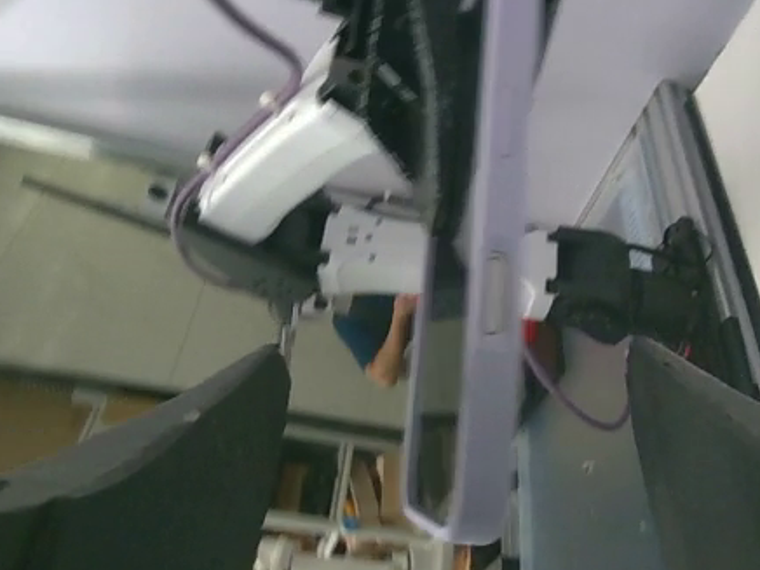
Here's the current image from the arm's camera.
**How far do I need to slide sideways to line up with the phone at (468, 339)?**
0.2 centimeters right.

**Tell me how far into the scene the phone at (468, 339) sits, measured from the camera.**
Around 15.2 centimeters.

